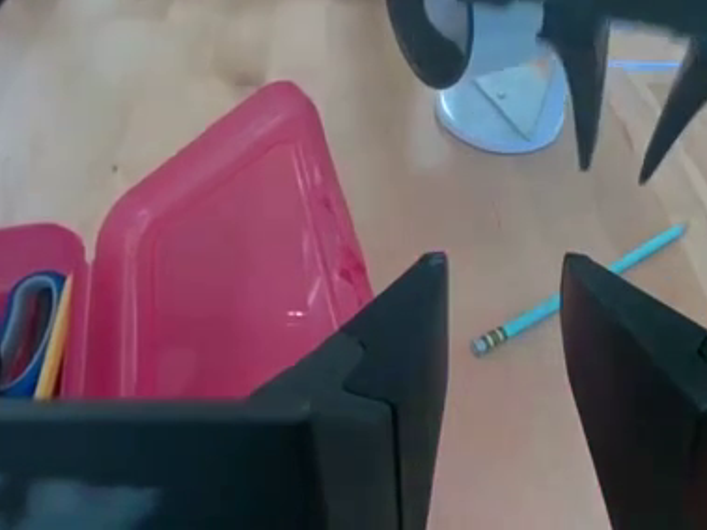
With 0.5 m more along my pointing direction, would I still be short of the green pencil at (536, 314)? no
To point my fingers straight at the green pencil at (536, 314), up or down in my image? down
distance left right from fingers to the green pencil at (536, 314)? 0.043 m to the right
